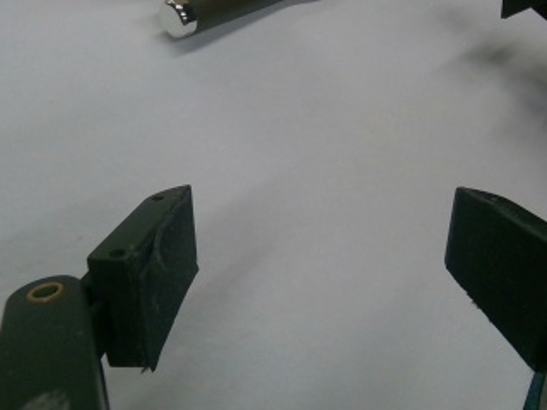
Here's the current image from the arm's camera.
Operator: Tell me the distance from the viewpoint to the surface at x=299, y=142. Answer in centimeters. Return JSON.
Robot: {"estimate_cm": 20.6}
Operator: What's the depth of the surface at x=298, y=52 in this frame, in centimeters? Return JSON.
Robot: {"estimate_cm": 24.6}
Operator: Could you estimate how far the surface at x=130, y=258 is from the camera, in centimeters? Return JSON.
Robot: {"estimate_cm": 6.7}
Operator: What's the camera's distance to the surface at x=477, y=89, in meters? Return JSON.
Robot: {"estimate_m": 0.310}
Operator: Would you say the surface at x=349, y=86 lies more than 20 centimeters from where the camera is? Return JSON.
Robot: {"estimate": true}
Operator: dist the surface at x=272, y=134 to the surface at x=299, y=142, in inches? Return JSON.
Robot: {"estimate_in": 0.6}
